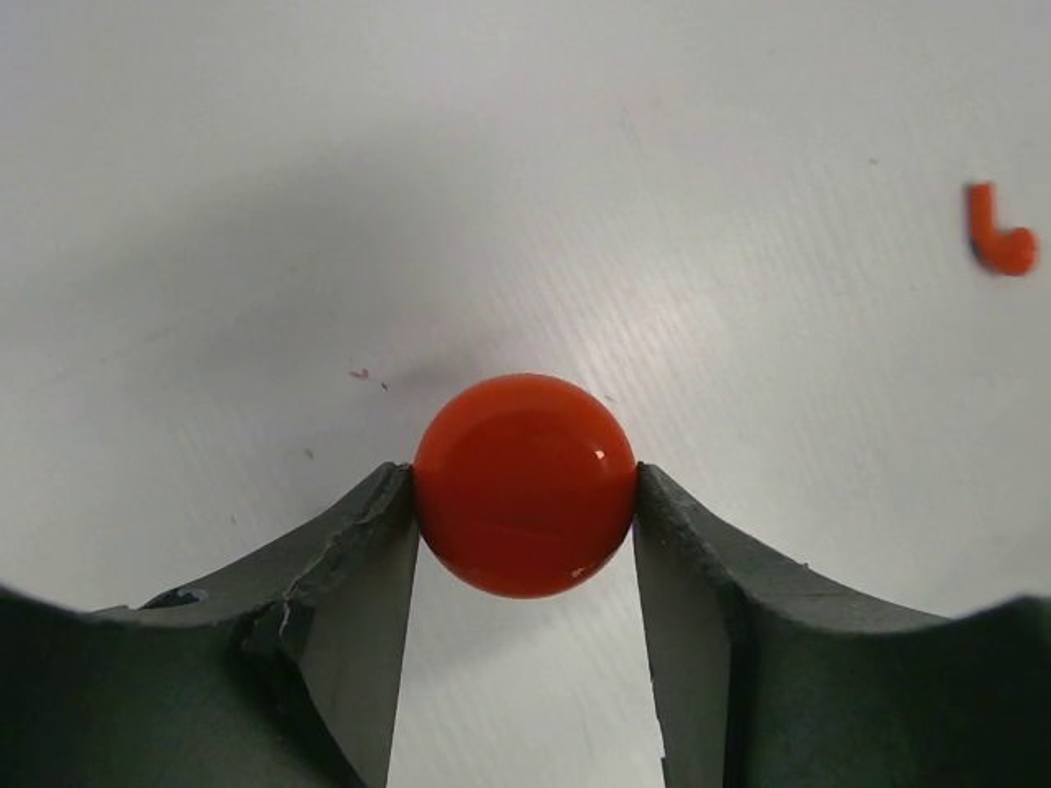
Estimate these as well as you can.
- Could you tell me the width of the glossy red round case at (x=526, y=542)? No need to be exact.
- Around 5 centimeters, I'd say.
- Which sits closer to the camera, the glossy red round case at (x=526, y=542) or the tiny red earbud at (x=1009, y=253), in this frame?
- Going with the glossy red round case.
